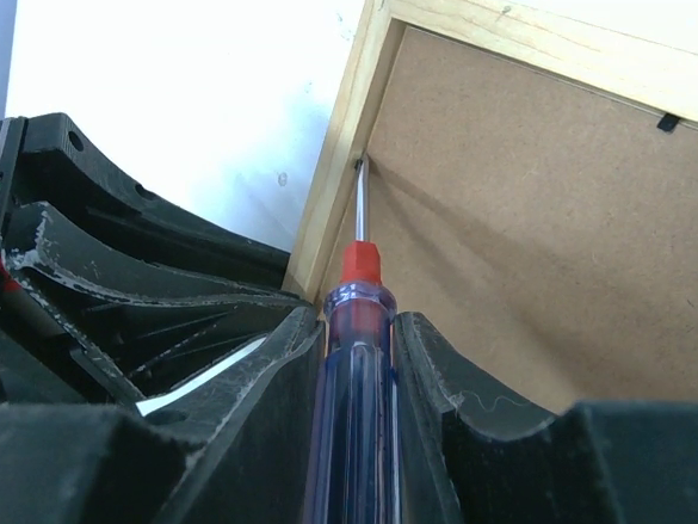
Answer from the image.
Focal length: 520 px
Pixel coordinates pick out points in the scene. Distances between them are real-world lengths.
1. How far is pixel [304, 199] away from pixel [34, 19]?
35.9cm
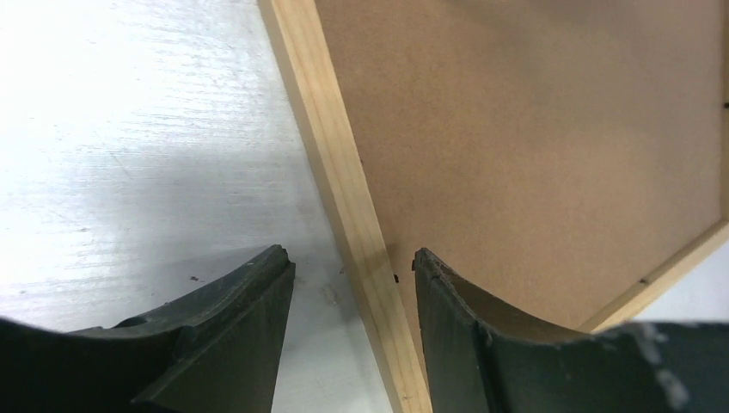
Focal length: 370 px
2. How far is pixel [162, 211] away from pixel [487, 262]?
15.8cm
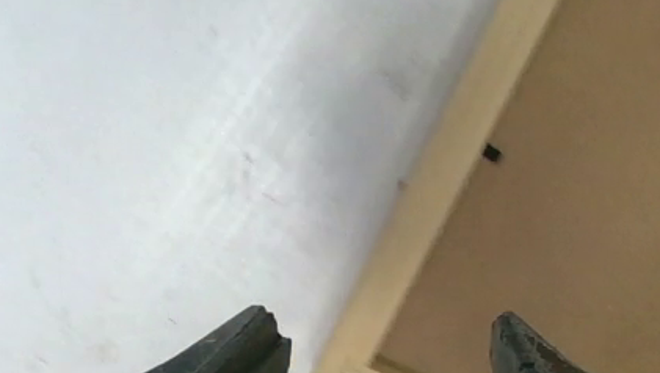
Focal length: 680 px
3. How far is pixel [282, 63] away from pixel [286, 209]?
4.8cm
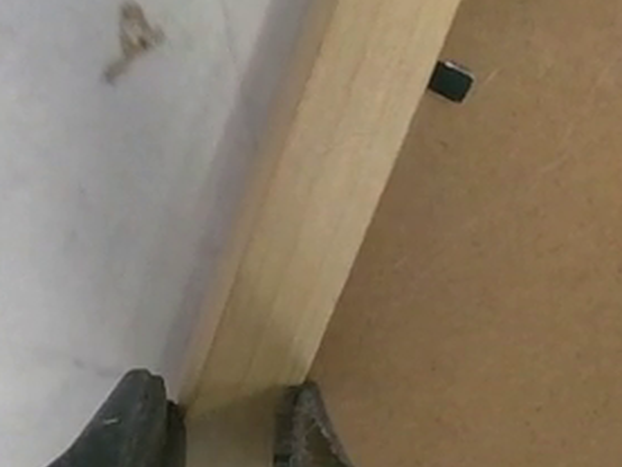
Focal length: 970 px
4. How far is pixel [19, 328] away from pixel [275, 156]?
4.9cm
